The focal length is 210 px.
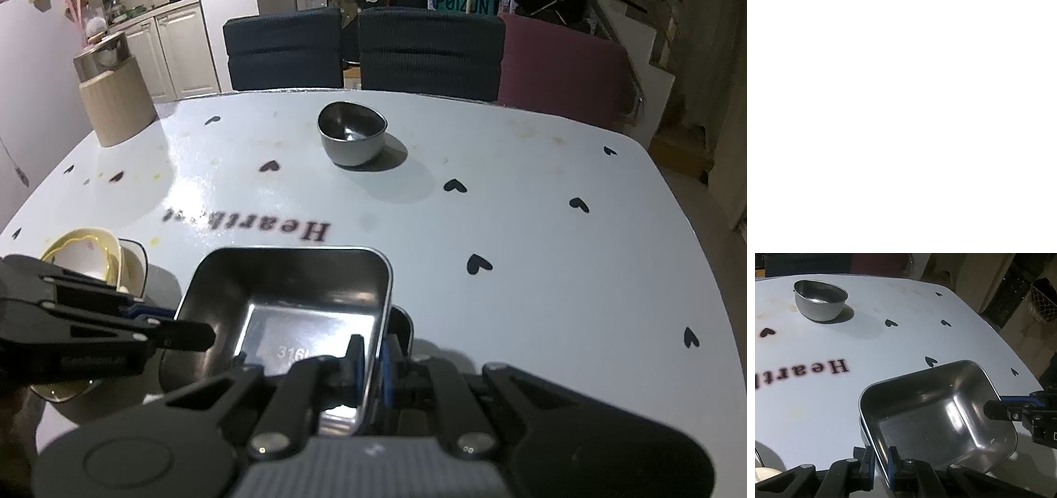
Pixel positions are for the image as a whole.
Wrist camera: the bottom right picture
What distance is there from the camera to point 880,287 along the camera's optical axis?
502 mm

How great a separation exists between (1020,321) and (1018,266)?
69.0cm

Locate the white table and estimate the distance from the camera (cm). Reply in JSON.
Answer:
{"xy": [799, 394], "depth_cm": 22.1}

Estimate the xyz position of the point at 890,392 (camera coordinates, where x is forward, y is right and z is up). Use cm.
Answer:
(15.8, -1.2, -1.3)

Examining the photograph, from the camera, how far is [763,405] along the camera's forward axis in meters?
0.193

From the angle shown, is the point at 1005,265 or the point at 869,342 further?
the point at 1005,265

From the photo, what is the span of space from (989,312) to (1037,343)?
86.3 centimetres

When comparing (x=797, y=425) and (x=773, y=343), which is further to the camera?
(x=773, y=343)

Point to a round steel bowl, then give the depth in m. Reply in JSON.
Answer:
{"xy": [820, 304], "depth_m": 0.283}

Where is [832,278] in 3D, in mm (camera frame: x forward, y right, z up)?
(461, -175, 249)

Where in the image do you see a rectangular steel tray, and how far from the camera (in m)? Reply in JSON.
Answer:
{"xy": [938, 417], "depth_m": 0.185}

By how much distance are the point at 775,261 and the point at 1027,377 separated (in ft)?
3.044

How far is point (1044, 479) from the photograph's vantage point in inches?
10.62

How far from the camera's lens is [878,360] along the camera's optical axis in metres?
0.308

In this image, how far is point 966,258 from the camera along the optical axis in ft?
8.209

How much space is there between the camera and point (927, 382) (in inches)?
6.85

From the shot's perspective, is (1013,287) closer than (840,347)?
No

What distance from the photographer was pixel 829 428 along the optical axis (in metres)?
0.209

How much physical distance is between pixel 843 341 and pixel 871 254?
66.43 inches

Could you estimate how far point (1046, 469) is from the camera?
0.287 metres
